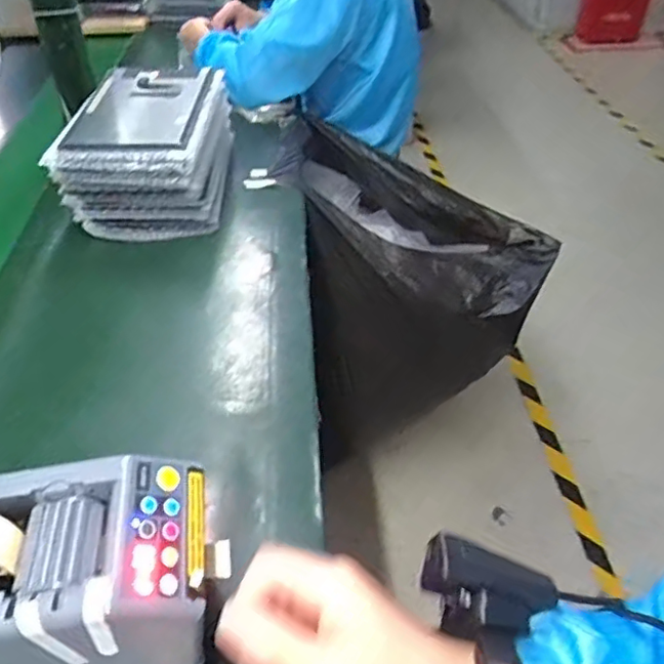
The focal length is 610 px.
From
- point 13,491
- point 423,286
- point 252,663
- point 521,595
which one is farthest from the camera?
point 423,286

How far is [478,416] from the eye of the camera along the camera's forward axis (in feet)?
4.733

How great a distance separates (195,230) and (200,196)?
1.93 inches

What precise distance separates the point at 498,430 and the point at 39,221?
107.5 cm

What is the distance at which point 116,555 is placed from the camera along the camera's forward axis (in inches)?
13.64

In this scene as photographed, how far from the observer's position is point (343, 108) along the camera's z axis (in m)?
1.337

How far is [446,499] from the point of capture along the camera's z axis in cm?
134.4

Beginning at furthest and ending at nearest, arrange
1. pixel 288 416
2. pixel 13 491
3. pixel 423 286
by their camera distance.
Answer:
pixel 423 286, pixel 288 416, pixel 13 491

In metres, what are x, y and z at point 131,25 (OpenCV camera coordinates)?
(-0.523, -0.801, 1.583)

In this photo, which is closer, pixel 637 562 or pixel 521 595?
pixel 521 595

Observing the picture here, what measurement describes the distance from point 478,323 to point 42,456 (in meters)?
0.833

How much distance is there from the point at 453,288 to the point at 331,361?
0.335 m

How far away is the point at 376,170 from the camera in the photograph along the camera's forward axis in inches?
47.78

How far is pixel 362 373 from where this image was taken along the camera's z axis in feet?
4.468

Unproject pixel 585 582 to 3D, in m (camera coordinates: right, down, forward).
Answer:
(0.511, 0.505, 1.222)

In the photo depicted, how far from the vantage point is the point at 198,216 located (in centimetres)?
82.4

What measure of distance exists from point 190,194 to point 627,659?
0.682 meters

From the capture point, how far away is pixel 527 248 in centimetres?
114.7

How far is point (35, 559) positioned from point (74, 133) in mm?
662

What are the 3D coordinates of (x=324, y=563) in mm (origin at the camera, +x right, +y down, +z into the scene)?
(-4, 120, 315)

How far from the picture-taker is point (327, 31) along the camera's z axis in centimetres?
114.6

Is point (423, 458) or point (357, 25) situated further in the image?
point (423, 458)

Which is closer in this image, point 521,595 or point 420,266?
point 521,595
